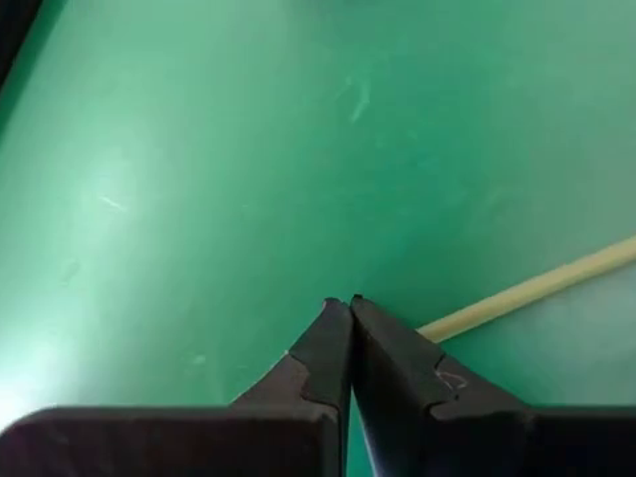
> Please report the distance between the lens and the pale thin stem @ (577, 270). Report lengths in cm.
about 9.2 centimeters
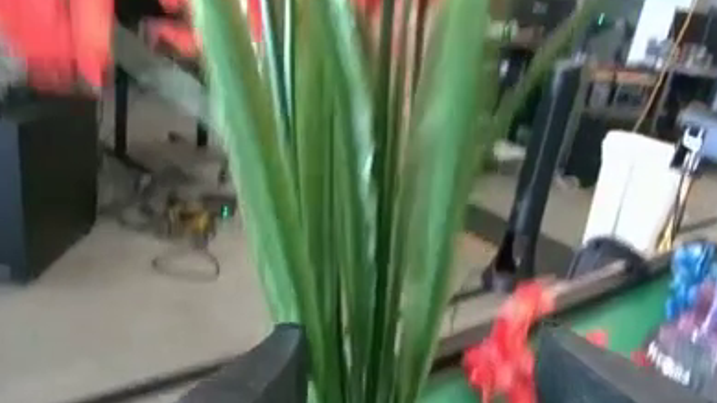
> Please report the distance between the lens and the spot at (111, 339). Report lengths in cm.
about 185.9 centimeters
